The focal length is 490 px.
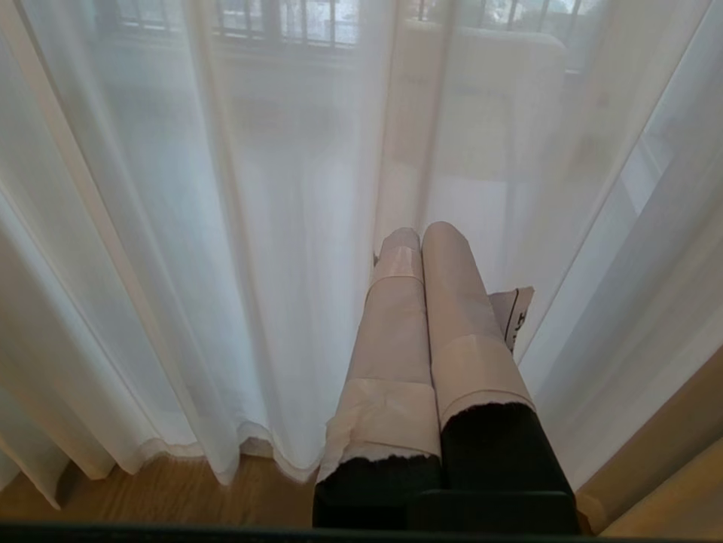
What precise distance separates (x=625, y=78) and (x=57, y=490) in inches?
50.39

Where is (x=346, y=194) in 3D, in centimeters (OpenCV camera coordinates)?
(-1.7, -9.6, 60.6)

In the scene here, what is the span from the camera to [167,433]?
1.044m

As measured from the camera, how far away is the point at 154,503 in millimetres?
1053

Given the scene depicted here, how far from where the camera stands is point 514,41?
47.2cm

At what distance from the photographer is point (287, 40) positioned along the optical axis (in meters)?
0.481

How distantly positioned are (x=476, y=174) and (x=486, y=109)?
82 millimetres

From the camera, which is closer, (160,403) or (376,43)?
(376,43)

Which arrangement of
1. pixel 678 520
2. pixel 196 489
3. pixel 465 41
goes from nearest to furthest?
pixel 465 41
pixel 678 520
pixel 196 489

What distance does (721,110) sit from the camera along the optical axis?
460 mm

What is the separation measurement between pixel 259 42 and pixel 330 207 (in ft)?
0.680

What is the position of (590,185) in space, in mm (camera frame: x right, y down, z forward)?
(270, -101, 557)

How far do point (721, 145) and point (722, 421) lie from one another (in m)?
0.403

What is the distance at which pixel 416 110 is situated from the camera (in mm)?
526

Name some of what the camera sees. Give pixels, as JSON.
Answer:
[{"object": "curtains", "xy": [198, 263]}]

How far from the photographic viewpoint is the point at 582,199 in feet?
1.877

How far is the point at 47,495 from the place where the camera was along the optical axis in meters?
1.027

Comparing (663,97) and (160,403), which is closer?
(663,97)
